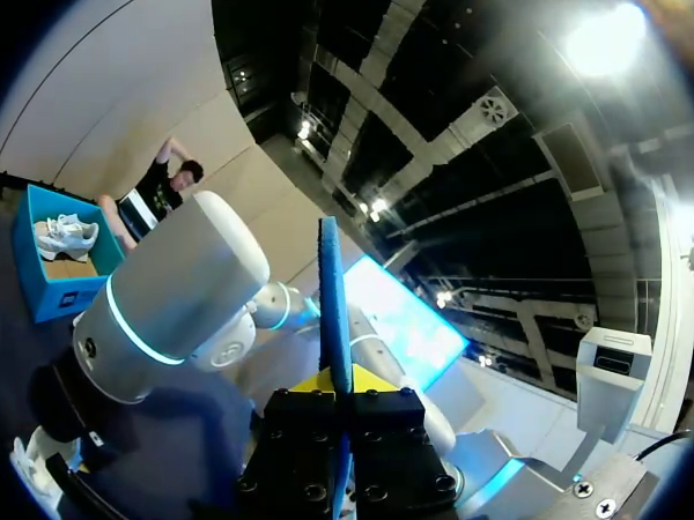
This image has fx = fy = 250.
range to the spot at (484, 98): 2.45 m.
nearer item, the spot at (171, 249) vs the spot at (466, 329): The spot at (171, 249).
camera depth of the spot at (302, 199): 2.42 m.
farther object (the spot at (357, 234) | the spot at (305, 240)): The spot at (357, 234).
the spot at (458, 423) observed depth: 1.91 m.
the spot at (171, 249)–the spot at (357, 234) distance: 7.31 m.
